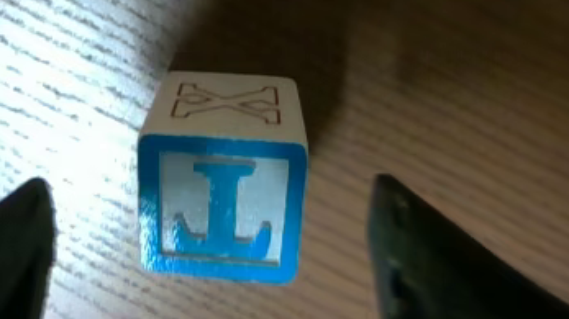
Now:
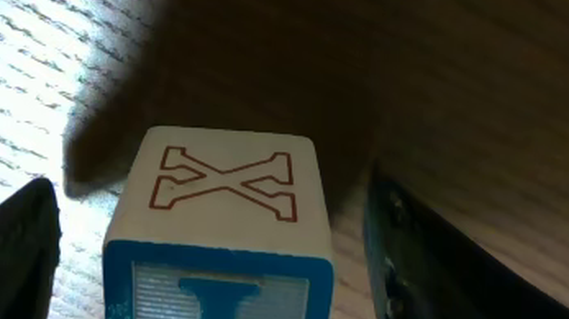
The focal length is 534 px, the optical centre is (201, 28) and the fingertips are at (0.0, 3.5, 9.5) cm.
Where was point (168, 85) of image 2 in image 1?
[183, 39]
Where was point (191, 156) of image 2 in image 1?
[200, 88]
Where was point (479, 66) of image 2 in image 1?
[423, 19]
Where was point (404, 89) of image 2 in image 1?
[366, 38]
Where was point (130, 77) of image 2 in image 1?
[151, 33]
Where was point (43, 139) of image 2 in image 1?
[81, 85]
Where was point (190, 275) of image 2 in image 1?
[202, 160]
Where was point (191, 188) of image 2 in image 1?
[201, 106]
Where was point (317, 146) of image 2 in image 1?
[298, 83]
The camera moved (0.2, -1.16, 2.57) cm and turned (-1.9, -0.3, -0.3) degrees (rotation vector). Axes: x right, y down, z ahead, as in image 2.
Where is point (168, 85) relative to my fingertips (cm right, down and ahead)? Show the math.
Match in image 1: (183, 39)
Lens distortion: small
With the camera's turn undone = (183, 39) rotated by (1.9, 0.3, 0.3) degrees = (186, 21)
Shift in y = 21 − 85 = -64 px
Pixels from centre = 21 − 28 = -7 px
Depth = (focal length × move down − pixels from centre × move ahead) / shift = (534 × (-1.16) − (-7) × 2.57) / (-64) = (-619.44 − (-17.99)) / (-64) = -601.45 / (-64) = 9.4 cm
Right of the camera = (x − centre x) × depth / focal length = (168 − 201) × 9.4 / 534 = -0.6 cm
Down from the camera = (y − centre y) × depth / focal length = (85 − 28) × 9.4 / 534 = 1.0 cm
Offset = (right, down, depth) − fingertips = (-0.6, 1.0, 9.4) − (0.0, 3.5, 9.5) = (-0.6, -2.5, -0.1) cm
Would the fingertips close on that exact spot? no
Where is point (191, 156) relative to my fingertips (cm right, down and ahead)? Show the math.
Match in image 1: (200, 88)
Lens distortion: small
With the camera's turn undone = (200, 88) rotated by (1.9, 0.3, 0.3) degrees = (203, 70)
Shift in y = 70 − 156 = -86 px
Pixels from centre = 70 − 28 = 42 px
Depth = (focal length × move down − pixels from centre × move ahead) / shift = (534 × (-1.16) − 42 × 2.57) / (-86) = (-619.44 − 107.94) / (-86) = -727.38 / (-86) = 8.5 cm
Right of the camera = (x − centre x) × depth / focal length = (191 − 201) × 8.5 / 534 = -0.2 cm
Down from the camera = (y − centre y) × depth / focal length = (156 − 28) × 8.5 / 534 = 2.0 cm
Offset = (right, down, depth) − fingertips = (-0.2, 2.0, 8.5) − (0.0, 3.5, 9.5) = (-0.2, -1.5, -1.0) cm
Would the fingertips close on that exact spot? maybe
